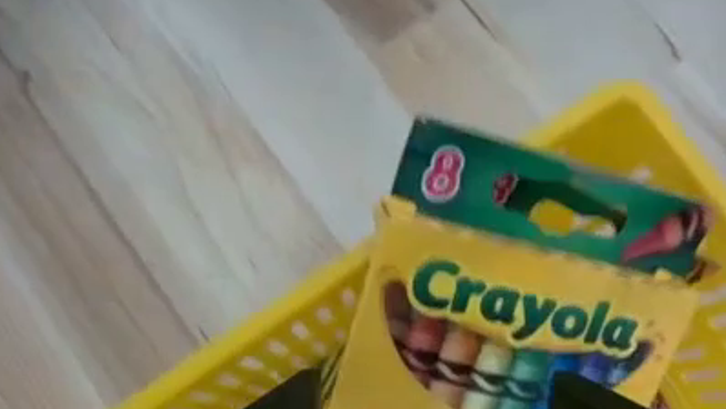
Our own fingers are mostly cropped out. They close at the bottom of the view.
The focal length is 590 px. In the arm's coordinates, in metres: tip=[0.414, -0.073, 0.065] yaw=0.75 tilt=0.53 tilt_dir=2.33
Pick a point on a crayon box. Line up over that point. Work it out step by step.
Crayon box: at (502, 302)
Where the gripper would land: (433, 394)
Error right in the picture ≈ 0.014 m
Error up in the picture ≈ 0.017 m
Picture right, in the arm's axes = (cos(yaw), sin(yaw)) = (cos(0.75), sin(0.75)) = (0.732, 0.682)
Picture up, in the arm's axes = (-sin(yaw), cos(yaw)) = (-0.682, 0.732)
Move = error right × picture right + error up × picture up = 0.014 × (0.732, 0.682) + 0.017 × (-0.682, 0.732) = (-0.001, 0.022) m
New position = tip + move = (0.414, -0.073) + (-0.001, 0.022) = (0.413, -0.051) m
Distance to move = √((-0.001)² + 0.022²) = 0.022 m
Lined up before moving (within 0.02 m)? 0.022 ≥ 0.02, so no
